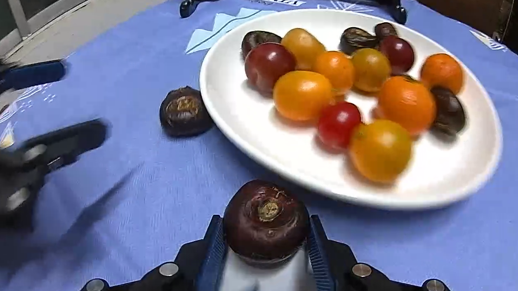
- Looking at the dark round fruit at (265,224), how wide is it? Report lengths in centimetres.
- 3.9 cm
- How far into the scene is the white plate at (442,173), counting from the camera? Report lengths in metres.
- 0.141 m
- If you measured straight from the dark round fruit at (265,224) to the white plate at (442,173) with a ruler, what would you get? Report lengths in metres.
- 0.124 m
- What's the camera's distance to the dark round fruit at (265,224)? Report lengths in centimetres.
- 11.0 cm
